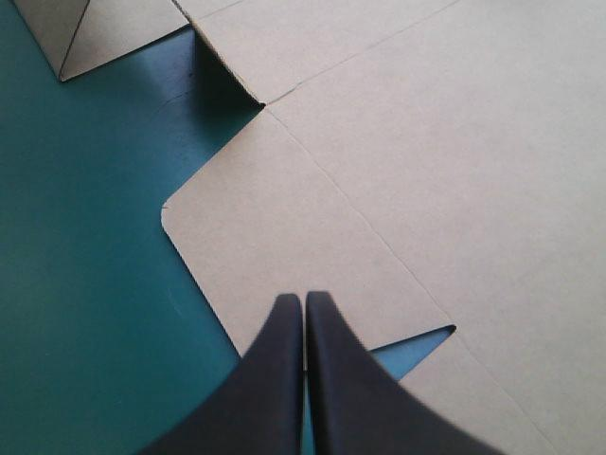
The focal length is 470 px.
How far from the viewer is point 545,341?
0.813ft

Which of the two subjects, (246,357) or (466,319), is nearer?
(246,357)

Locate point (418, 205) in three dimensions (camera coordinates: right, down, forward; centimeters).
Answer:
(7.3, 0.1, 28.5)

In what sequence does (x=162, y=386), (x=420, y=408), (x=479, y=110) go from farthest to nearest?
(x=479, y=110) > (x=162, y=386) > (x=420, y=408)

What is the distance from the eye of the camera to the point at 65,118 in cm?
31.5

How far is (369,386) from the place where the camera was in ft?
0.247

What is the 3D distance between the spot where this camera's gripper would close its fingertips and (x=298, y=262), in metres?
0.148

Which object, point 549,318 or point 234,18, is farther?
point 234,18

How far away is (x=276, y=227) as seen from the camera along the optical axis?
278mm

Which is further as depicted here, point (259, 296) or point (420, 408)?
point (259, 296)

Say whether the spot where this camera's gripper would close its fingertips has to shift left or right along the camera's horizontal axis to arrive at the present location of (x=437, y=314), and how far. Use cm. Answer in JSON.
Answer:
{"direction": "right", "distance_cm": 7.3}

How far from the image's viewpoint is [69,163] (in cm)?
29.8

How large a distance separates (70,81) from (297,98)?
0.159 meters

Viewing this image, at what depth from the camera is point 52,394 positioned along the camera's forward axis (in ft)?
0.770

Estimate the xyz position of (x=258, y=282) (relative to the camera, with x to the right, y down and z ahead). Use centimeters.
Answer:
(-2.3, 4.4, 26.2)

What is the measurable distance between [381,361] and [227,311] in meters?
0.085

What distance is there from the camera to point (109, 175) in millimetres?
294

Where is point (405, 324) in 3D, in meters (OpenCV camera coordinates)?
(0.057, 0.065, 0.252)

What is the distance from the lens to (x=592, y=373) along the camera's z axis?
24.0cm

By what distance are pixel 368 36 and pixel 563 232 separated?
19.1 cm

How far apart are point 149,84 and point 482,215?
237mm

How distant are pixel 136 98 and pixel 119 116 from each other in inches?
0.70

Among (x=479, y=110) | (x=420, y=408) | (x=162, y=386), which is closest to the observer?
(x=420, y=408)

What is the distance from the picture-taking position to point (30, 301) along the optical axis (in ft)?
0.841

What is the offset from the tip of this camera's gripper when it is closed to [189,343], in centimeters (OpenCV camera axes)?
(-5.9, 4.1, 12.6)

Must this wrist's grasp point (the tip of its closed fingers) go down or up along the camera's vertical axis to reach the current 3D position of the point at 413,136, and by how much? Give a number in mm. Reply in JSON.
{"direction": "up", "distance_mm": 77}

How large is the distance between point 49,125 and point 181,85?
3.52 inches
